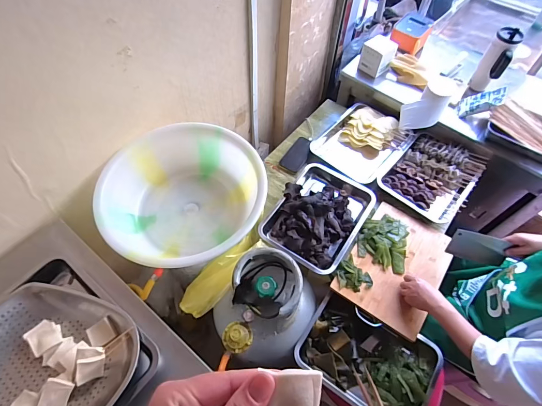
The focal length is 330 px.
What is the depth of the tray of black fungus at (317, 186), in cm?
105.2
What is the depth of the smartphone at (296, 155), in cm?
121.8
